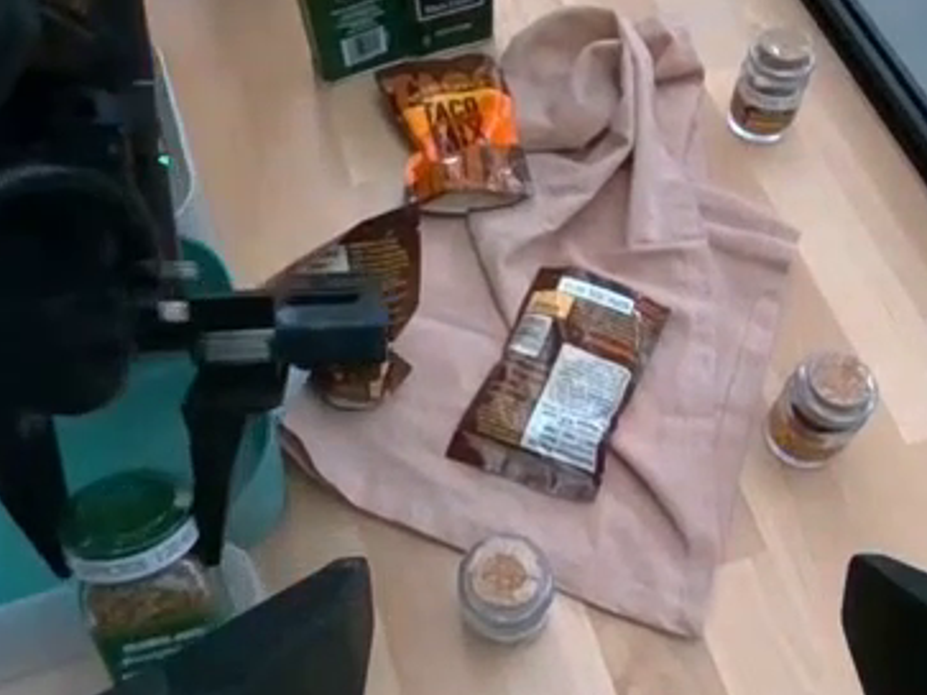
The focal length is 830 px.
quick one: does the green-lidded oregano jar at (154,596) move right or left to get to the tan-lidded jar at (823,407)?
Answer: right
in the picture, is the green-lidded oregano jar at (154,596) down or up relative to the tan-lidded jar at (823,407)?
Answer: down
